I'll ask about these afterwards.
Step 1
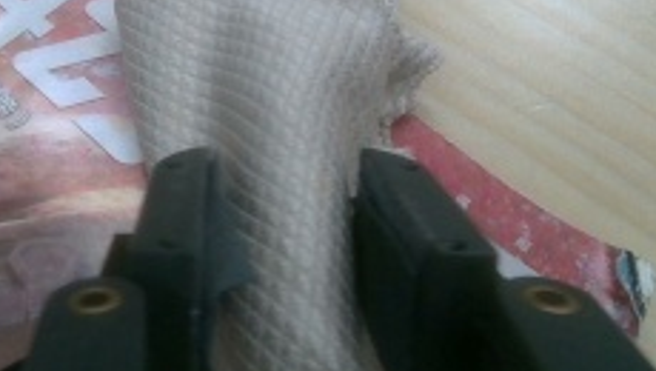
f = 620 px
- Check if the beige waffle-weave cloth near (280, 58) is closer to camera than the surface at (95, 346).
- No.
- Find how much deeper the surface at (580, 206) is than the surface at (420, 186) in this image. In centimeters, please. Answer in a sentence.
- The range offset of the surface at (580, 206) beyond the surface at (420, 186) is 6.2 cm.
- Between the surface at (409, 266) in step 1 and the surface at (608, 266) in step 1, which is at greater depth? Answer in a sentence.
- From the camera's viewpoint, the farther of the surface at (409, 266) in step 1 and the surface at (608, 266) in step 1 is the surface at (608, 266) in step 1.
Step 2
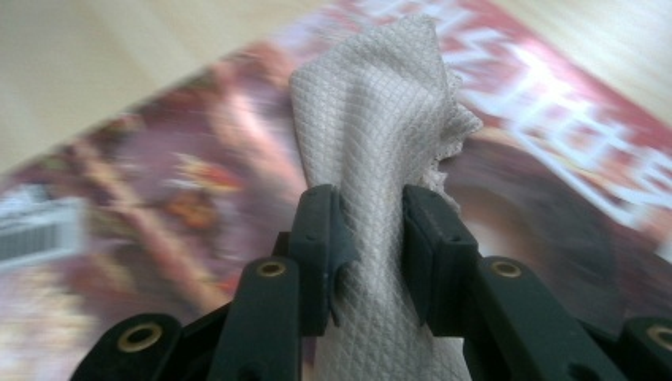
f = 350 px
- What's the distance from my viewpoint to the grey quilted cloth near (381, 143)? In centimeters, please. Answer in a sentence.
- The grey quilted cloth near (381, 143) has a depth from the camera of 9.2 cm.
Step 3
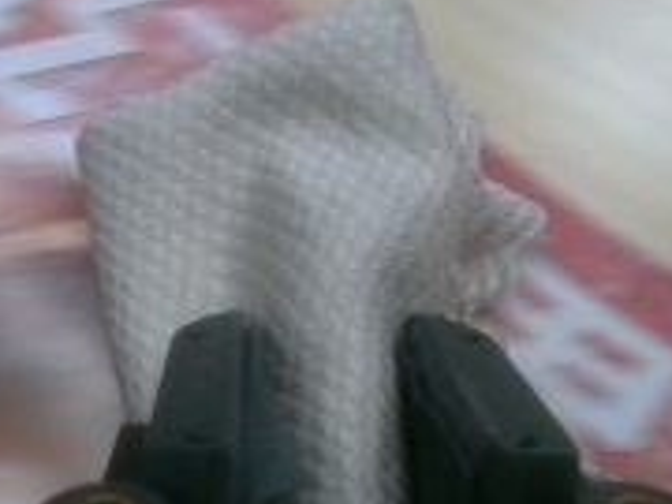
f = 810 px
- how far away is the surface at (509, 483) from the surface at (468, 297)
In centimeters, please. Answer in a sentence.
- The distance from the surface at (468, 297) to the surface at (509, 483) is 4.8 cm.
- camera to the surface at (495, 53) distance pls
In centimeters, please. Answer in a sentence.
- From the viewpoint of this photo, the surface at (495, 53) is 17.3 cm away.
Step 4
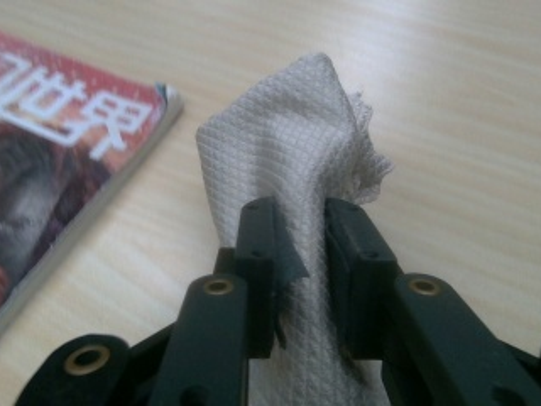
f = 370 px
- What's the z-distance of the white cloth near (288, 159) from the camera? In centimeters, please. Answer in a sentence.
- The white cloth near (288, 159) is at a depth of 9.2 cm.
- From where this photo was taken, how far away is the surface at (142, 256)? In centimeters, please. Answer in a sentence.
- From the viewpoint of this photo, the surface at (142, 256) is 16.2 cm away.
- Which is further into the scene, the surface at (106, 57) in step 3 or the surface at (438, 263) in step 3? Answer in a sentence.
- Of the surface at (106, 57) in step 3 and the surface at (438, 263) in step 3, the more distant from the viewpoint is the surface at (106, 57) in step 3.
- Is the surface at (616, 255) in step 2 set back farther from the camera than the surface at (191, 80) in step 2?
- No.
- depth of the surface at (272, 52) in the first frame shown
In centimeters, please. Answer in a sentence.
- Along the camera's viewing axis, the surface at (272, 52) in the first frame shown is 9.9 cm out.
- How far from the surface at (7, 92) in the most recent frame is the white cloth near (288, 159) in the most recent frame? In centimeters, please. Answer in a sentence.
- The Euclidean distance from the white cloth near (288, 159) in the most recent frame to the surface at (7, 92) in the most recent frame measures 19.1 cm.
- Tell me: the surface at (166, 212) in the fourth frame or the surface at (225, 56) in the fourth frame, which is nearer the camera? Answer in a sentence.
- Of the surface at (166, 212) in the fourth frame and the surface at (225, 56) in the fourth frame, nearest the camera position is the surface at (166, 212) in the fourth frame.
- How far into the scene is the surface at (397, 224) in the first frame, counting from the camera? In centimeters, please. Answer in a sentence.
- The camera sees the surface at (397, 224) in the first frame at a depth of 8.2 cm.
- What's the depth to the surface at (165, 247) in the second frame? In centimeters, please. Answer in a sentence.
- From the lens, the surface at (165, 247) in the second frame is about 10.9 cm away.
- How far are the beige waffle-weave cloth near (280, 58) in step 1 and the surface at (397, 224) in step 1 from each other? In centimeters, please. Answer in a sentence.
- The distance separating the beige waffle-weave cloth near (280, 58) in step 1 and the surface at (397, 224) in step 1 is roughly 3.4 cm.
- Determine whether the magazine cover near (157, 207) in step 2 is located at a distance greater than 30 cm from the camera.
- No.
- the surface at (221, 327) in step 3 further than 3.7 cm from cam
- Yes.
